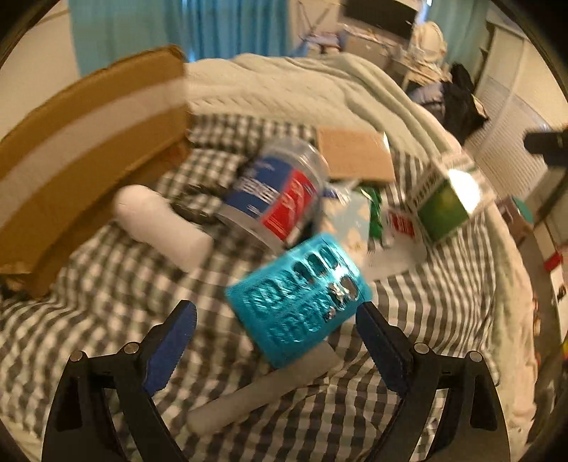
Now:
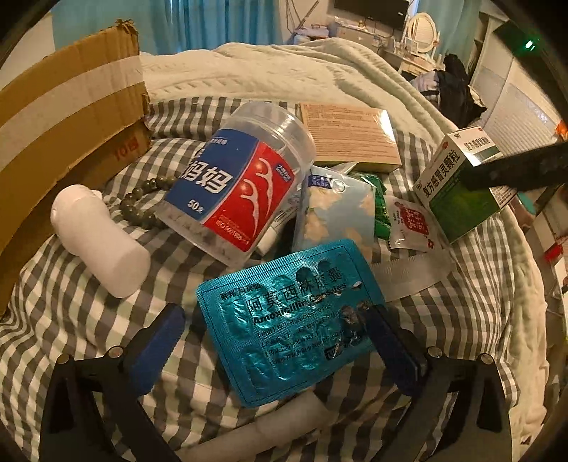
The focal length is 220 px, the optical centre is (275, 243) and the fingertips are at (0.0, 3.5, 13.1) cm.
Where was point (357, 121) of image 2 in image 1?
[362, 144]
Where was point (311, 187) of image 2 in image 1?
[325, 198]
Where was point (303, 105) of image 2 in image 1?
[318, 129]
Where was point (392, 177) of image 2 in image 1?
[388, 189]
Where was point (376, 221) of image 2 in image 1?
[371, 225]
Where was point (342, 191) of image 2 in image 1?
[347, 203]
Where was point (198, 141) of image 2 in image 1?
[231, 154]
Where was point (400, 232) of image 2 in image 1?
[391, 234]
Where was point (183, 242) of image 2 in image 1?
[230, 235]
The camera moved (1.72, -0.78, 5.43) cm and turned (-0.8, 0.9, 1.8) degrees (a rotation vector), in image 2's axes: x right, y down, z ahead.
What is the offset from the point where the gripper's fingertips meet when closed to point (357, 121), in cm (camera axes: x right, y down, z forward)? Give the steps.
Same point in image 1: (362, 144)
Lens distortion: too large to triangulate
Estimated depth ≈ 18.8 cm
Right of the camera ≈ 8.4 cm
Down from the camera ≈ -12.5 cm
From the fingertips = (right, down, depth) - fingertips = (8.4, -12.5, 18.8) - (0.0, 3.5, 13.1) = (8.4, -16.0, 5.7) cm
If I closed now, would that point be between the fingertips? no
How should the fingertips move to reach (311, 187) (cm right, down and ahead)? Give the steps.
Same point in image 1: (325, 198)
Lens distortion: small
With the camera's turn undone = (325, 198) rotated by (0.8, -0.9, -1.8) degrees = (320, 193)
Parallax in x = 320 - 311 = 9 px, too small to triangulate
Estimated depth ≈ 12.8 cm
Right of the camera ≈ 2.2 cm
Down from the camera ≈ -3.4 cm
From the fingertips = (right, down, depth) - fingertips = (2.2, -3.4, 12.8) - (0.0, 3.5, 13.1) = (2.2, -6.9, -0.3) cm
If I closed now, would that point be between the fingertips? no
